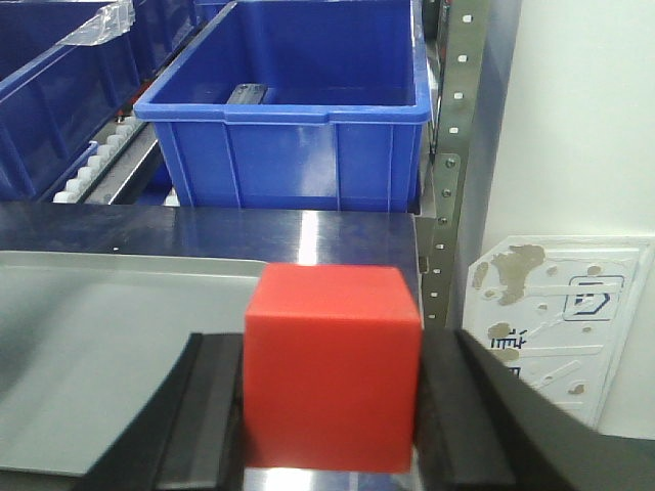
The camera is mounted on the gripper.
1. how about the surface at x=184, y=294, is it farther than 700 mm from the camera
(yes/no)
no
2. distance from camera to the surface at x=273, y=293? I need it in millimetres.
96 mm
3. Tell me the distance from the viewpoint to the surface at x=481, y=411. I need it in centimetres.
9 cm
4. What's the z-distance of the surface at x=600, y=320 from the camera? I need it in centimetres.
98 cm
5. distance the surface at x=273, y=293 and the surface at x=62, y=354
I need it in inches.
17 in
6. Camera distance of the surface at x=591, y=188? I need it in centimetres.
86 cm
